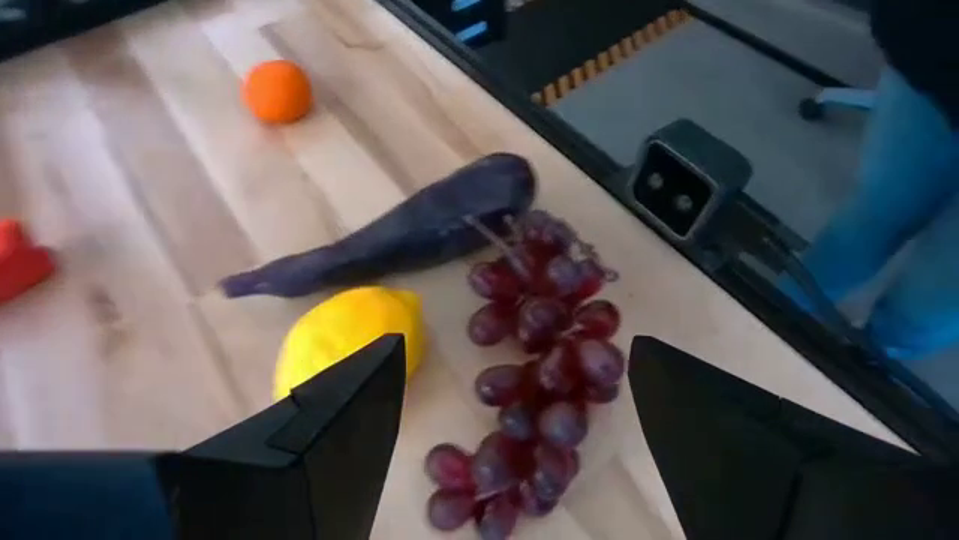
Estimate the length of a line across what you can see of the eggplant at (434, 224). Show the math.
Real size ≈ 13.9 cm
Opposite edges: (282, 296), (534, 178)
Size in the image = √((534 - 282)² + (296 - 178)²) = 278 px
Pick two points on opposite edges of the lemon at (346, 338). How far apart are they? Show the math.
Real size ≈ 5.8 cm
Opposite edges: (282, 349), (422, 327)
Size in the image = √((422 - 282)² + (349 - 327)²) = 142 px
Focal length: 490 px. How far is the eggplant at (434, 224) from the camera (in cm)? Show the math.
Distance = focal length · real size / size in the image = 490 · 13.9 / 278 = 24.5 cm
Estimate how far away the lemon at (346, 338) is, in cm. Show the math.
Distance = focal length · real size / size in the image = 490 · 5.8 / 142 = 20.0 cm
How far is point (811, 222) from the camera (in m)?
1.28
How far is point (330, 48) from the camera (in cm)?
36.7
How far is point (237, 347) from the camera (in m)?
0.24
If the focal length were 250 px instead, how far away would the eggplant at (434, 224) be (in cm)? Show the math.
Distance = focal length · real size / size in the image = 250 · 13.9 / 278 = 12.5 cm
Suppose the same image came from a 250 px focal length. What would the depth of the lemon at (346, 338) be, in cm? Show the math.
Distance = focal length · real size / size in the image = 250 · 5.8 / 142 = 10.2 cm
